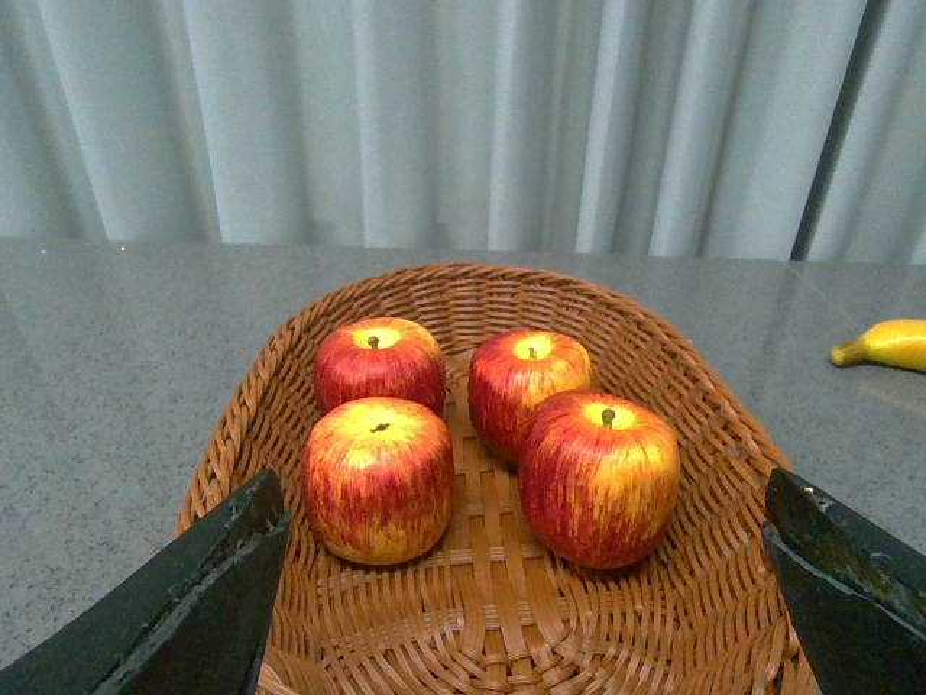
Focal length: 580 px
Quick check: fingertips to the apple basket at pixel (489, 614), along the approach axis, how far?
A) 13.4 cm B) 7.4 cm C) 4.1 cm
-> B
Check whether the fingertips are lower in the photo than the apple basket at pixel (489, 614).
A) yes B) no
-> B
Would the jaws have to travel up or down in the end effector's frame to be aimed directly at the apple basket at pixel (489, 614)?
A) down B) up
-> A
